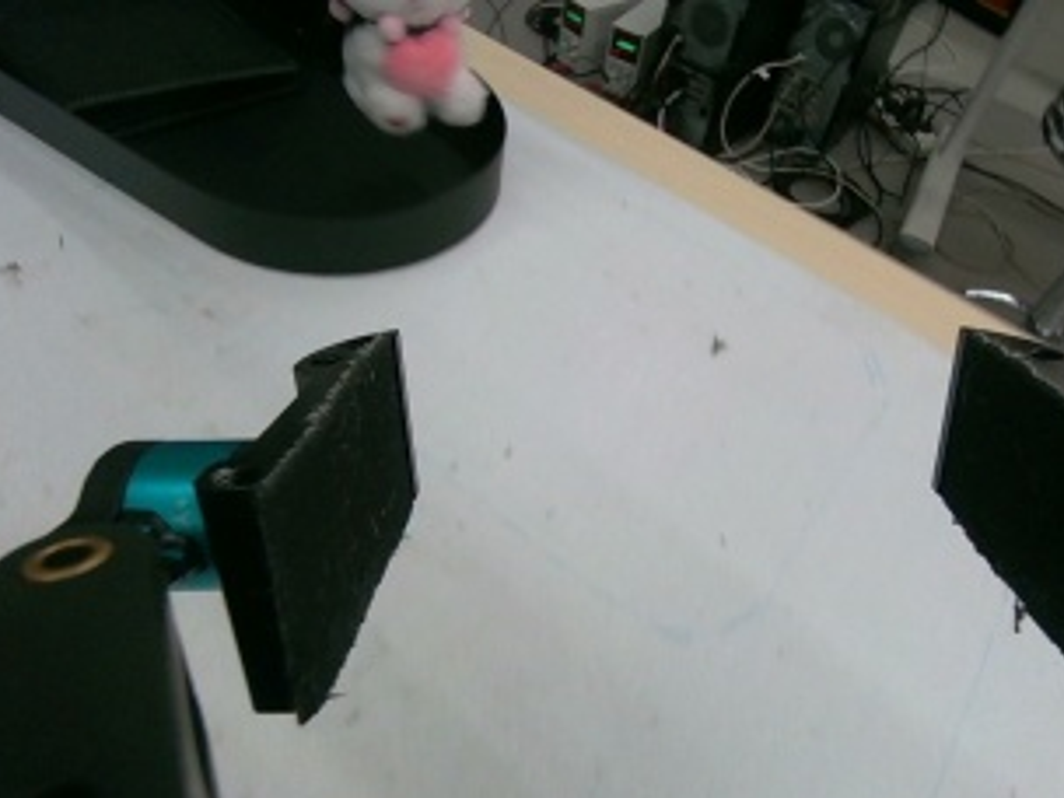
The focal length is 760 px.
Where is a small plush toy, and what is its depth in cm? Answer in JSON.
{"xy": [407, 78], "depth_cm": 30.9}
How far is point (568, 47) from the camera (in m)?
1.71
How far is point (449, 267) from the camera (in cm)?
32.9
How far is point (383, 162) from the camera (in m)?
0.36
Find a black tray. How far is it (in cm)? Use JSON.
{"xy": [180, 92], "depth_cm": 35.0}
